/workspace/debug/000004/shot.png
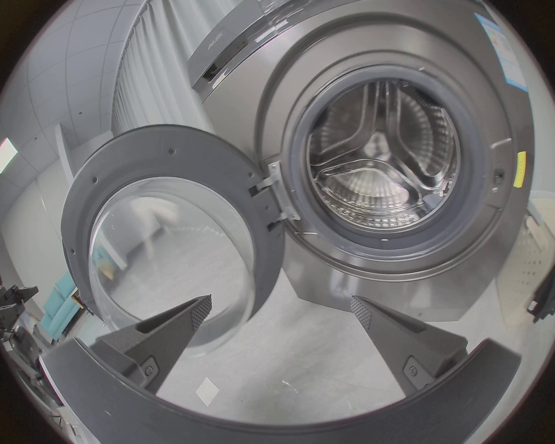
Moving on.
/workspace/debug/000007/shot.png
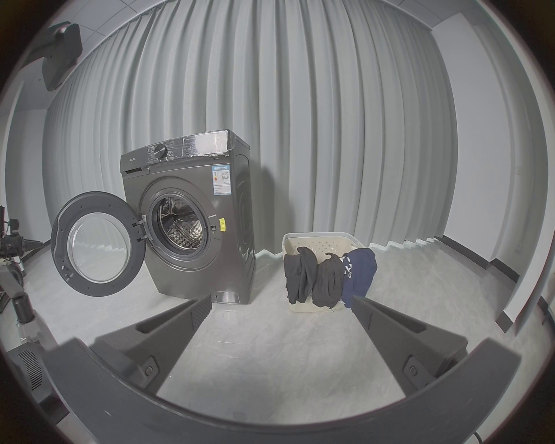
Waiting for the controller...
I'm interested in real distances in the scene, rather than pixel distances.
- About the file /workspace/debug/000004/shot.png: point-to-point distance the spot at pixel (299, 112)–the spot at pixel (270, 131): 66mm
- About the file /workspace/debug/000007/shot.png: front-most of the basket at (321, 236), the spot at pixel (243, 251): The spot at pixel (243, 251)
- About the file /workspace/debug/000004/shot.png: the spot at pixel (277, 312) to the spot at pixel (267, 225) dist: 473mm
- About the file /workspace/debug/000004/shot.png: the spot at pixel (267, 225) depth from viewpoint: 284mm
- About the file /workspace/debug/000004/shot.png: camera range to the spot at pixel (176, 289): 232mm
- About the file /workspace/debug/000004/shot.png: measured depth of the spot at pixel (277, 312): 572mm
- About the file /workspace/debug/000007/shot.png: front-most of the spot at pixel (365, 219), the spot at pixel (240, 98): The spot at pixel (240, 98)
